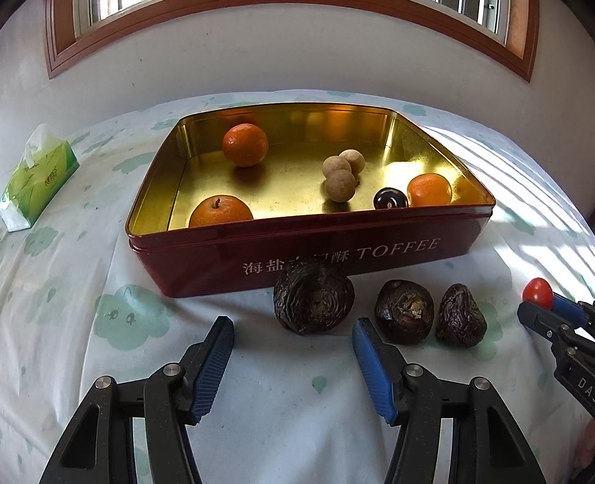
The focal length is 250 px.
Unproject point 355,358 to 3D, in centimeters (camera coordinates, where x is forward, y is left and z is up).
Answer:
(11.2, -2.9, -5.8)

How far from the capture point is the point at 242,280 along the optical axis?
130 millimetres

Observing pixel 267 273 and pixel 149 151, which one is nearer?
pixel 267 273

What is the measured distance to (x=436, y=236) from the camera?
135 millimetres

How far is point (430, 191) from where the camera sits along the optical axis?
171mm

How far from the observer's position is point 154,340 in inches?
4.41

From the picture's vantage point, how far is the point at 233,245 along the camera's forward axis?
11.0 cm

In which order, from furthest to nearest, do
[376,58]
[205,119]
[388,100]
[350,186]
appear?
[376,58] > [388,100] > [205,119] > [350,186]

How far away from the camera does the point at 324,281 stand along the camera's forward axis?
0.111 meters

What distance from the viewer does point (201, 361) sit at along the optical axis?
78 millimetres

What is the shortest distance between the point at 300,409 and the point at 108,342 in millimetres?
117

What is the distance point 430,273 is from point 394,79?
1.945ft

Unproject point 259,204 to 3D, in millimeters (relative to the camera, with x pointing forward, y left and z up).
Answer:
(188, 29, 29)

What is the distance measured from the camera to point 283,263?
126mm

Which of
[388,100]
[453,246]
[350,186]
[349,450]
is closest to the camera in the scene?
[349,450]

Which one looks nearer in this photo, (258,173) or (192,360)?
(192,360)

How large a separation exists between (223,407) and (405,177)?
9.67 inches

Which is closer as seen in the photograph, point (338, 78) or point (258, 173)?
point (258, 173)

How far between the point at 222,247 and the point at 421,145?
213 mm

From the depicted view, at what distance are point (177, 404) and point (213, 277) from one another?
0.243ft

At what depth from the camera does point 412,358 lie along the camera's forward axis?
0.366 ft

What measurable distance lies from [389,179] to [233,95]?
14.05 inches

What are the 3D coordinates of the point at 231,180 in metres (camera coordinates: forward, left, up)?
(0.210, 0.059, 0.055)
